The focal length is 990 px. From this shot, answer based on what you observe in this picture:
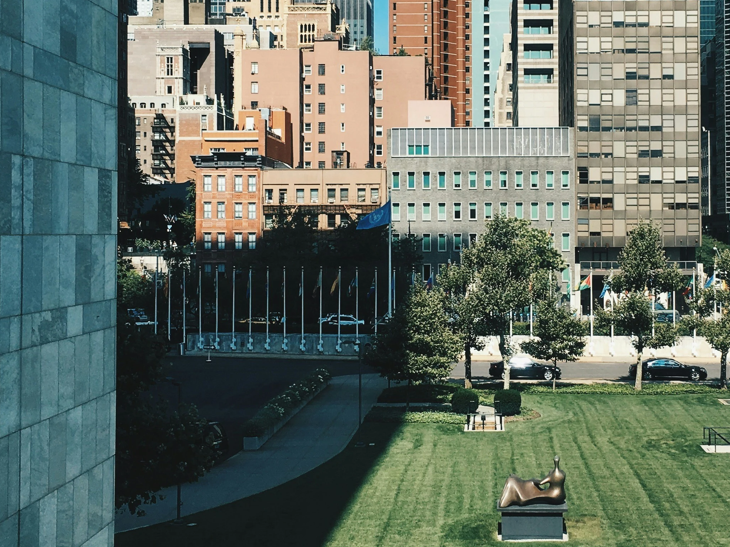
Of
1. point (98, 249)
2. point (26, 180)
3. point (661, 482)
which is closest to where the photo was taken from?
point (26, 180)

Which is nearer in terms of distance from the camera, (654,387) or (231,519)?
(231,519)

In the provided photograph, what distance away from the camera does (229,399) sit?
176 ft

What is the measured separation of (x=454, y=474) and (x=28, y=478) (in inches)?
926

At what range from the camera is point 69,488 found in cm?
1577

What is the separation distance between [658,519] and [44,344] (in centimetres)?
2094

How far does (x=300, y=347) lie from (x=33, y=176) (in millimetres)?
59392

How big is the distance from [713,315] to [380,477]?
161 ft

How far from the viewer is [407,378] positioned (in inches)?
1912

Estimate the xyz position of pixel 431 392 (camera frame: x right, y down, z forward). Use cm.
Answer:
(346, 606, 5117)

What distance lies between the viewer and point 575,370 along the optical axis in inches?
2406

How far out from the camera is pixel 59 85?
14897mm

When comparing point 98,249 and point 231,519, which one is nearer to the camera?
point 98,249

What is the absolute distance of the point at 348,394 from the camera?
54.3m

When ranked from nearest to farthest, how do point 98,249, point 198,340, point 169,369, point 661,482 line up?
point 98,249 < point 661,482 < point 169,369 < point 198,340

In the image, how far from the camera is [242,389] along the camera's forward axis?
186 ft

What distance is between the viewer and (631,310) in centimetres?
5115

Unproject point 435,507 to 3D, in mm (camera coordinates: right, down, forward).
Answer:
(2270, 7353, 31771)

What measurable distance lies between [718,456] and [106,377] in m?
27.0

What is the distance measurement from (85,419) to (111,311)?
1932 millimetres

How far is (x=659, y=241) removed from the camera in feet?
188

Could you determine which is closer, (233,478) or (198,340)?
(233,478)

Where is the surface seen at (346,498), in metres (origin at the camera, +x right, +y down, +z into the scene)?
(-0.51, 7.30, 33.19)
